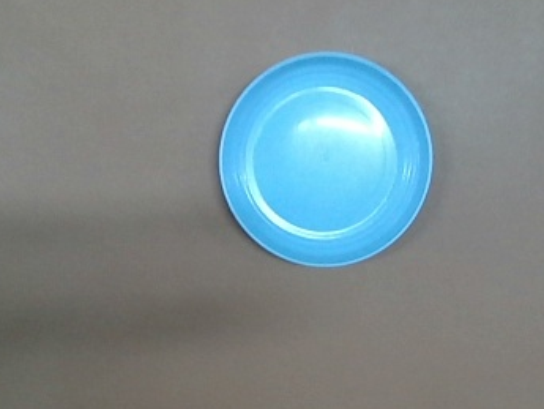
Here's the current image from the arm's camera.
I'd like the distance from the camera to the surface at (519,281). Reply in plain English. The camera sees the surface at (519,281) at a depth of 59.4 cm.
Would the surface at (87,303) be more than 80 cm from the camera in this shot? (Y/N) N
is the camera less than 40 cm away from the surface at (406,264)
(Y/N) N
what depth is the surface at (0,286) at
Reply in plain English. From the viewpoint of this photo, the surface at (0,286) is 61.4 cm away.
